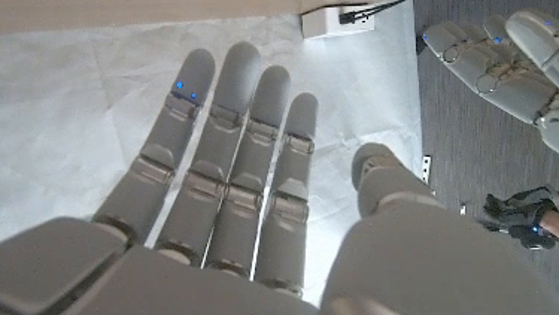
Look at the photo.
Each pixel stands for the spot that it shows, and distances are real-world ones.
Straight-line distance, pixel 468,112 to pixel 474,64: one thousand six hundred twenty-nine millimetres.
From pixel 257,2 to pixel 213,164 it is four hundred sixty-six millimetres.
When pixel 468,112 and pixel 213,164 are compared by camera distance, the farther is pixel 468,112.
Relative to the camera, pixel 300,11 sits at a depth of six hundred eighty-one millimetres.
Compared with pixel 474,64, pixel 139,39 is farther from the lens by two hundred fifty-six millimetres.
